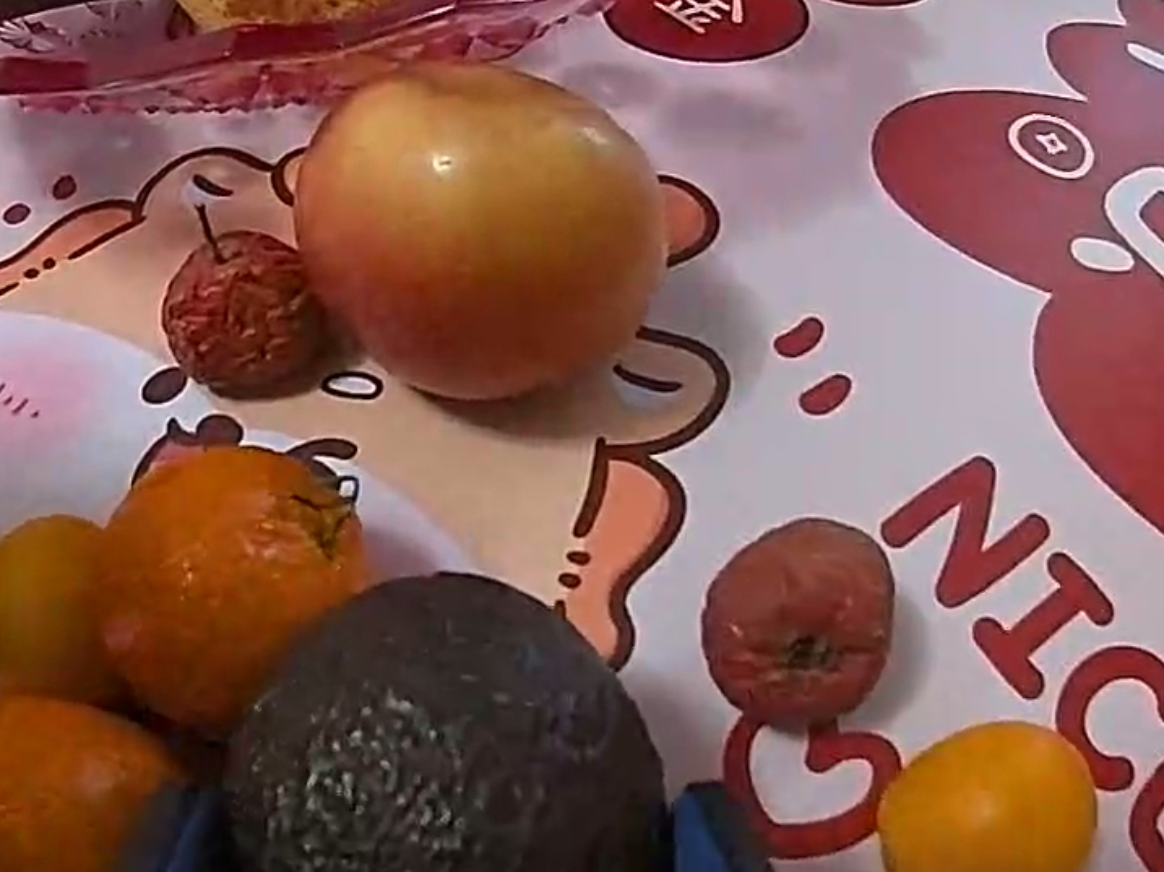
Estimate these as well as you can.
Ranking the dark pebbly avocado at (444, 785) and the apple at (481, 220) by depth, the farther comes out as the apple.
A string stretched from the apple at (481, 220) to the dark pebbly avocado at (444, 785) would measure 8.6 centimeters.
The real width of the apple at (481, 220) is roughly 6.3 centimeters.
